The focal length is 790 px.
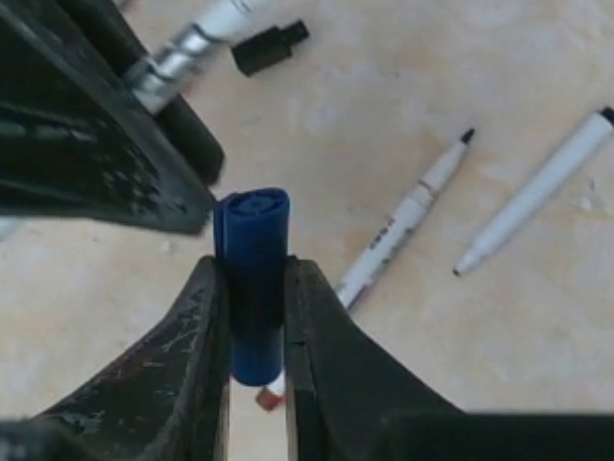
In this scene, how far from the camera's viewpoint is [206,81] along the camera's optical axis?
351mm

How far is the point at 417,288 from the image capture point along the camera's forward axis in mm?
310

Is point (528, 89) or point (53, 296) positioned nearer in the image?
point (528, 89)

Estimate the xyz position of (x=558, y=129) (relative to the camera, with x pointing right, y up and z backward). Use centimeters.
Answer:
(9.7, 3.9, -30.4)

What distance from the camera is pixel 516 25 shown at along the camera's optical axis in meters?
0.315

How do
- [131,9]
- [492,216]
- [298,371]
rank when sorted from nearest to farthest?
1. [298,371]
2. [492,216]
3. [131,9]

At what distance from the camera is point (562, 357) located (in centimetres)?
29.2

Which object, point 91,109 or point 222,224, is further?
point 91,109

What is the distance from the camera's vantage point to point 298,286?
0.128 meters

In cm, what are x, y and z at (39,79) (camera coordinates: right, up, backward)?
(-5.5, 3.1, -16.0)

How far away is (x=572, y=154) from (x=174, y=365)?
0.767 ft

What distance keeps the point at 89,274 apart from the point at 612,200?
0.722ft

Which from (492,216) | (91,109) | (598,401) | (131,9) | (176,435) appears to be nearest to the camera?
(176,435)

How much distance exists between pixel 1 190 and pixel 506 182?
0.644 ft

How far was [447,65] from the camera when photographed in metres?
0.321

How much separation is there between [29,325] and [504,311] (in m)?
0.207

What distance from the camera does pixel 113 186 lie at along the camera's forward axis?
180mm

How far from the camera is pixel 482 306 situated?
0.992 feet

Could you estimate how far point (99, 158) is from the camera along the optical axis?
174mm

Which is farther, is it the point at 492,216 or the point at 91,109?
the point at 492,216

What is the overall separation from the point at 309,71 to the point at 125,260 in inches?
4.54

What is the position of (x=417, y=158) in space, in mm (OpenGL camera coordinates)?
(44, 29, -318)
